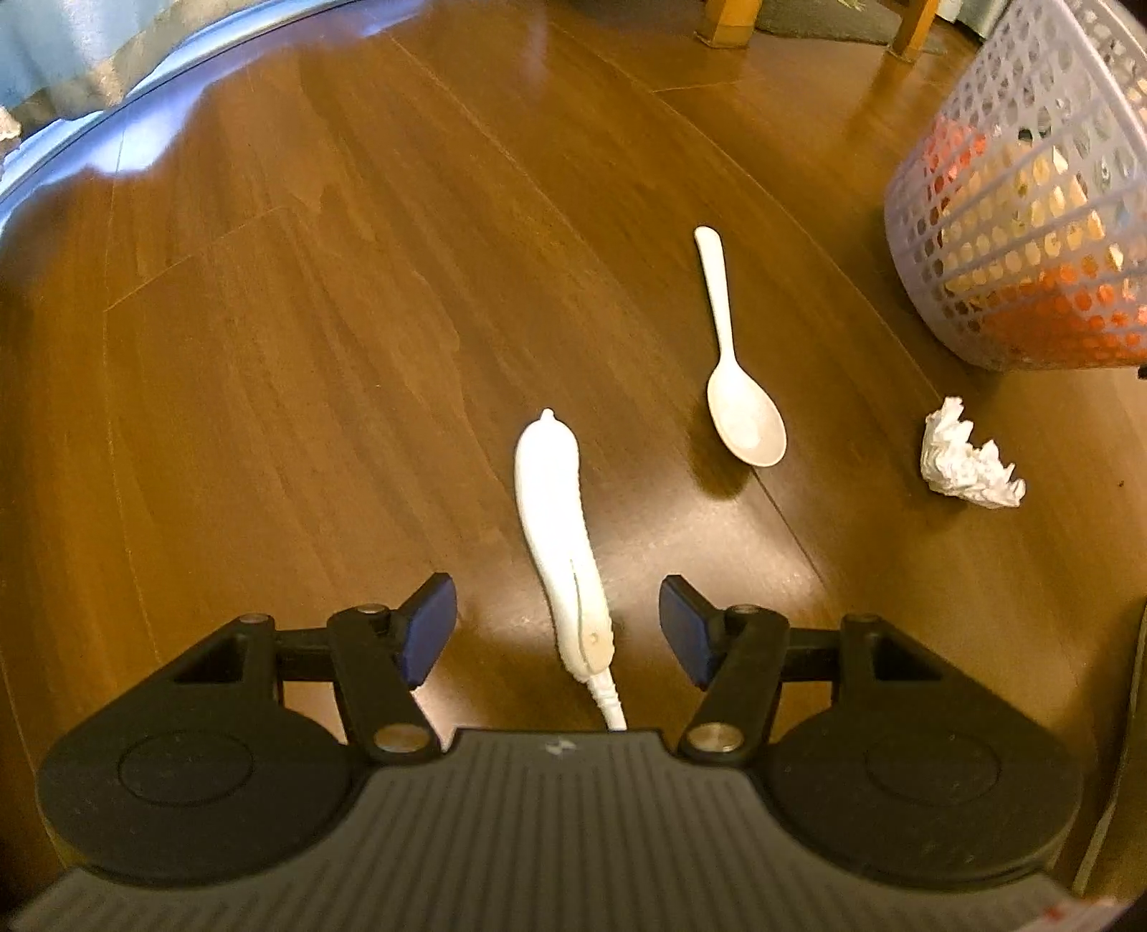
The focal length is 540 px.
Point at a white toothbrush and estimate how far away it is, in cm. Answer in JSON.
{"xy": [552, 502], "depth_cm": 21.1}
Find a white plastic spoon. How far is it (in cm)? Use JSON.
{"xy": [742, 416], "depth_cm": 23.3}
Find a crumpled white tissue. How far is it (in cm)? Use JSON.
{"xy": [963, 462], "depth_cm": 21.5}
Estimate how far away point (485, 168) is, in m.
0.291
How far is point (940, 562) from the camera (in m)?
0.219
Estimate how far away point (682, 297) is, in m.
0.262
